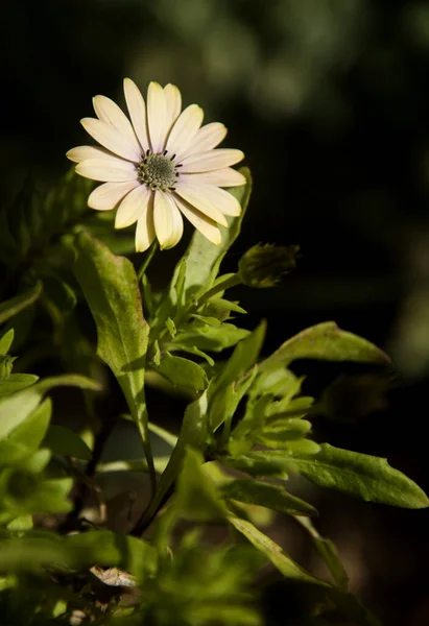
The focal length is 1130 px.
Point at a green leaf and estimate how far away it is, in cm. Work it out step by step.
Location: (116, 322)
Endpoints: (87, 233), (153, 481)
Size in pixels = √((153 - 87)² + (481 - 233)²) = 257 px
Actual size ≈ 7.1 cm
Depth = focal length × actual size / size in pixels = 1130 × 7.1 / 257 = 31.2 cm
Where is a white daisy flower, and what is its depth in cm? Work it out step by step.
Location: (159, 166)
Endpoints: (94, 107), (225, 224)
Size in pixels = √((225 - 94)² + (224 - 107)²) = 176 px
Actual size ≈ 5.0 cm
Depth = focal length × actual size / size in pixels = 1130 × 5.0 / 176 = 32.1 cm
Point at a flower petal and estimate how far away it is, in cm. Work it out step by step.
Location: (137, 112)
Endpoints: (127, 78), (146, 149)
Size in pixels = √((146 - 127)² + (149 - 78)²) = 73 px
Actual size ≈ 2.1 cm
Depth = focal length × actual size / size in pixels = 1130 × 2.1 / 73 = 32.5 cm
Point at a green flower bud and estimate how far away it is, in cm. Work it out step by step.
Location: (266, 264)
Endpoints: (240, 275), (299, 249)
Size in pixels = √((299 - 240)² + (275 - 249)²) = 64 px
Actual size ≈ 1.7 cm
Depth = focal length × actual size / size in pixels = 1130 × 1.7 / 64 = 30.0 cm
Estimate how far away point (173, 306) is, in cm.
32.5
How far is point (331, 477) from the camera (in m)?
0.307
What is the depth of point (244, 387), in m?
0.308
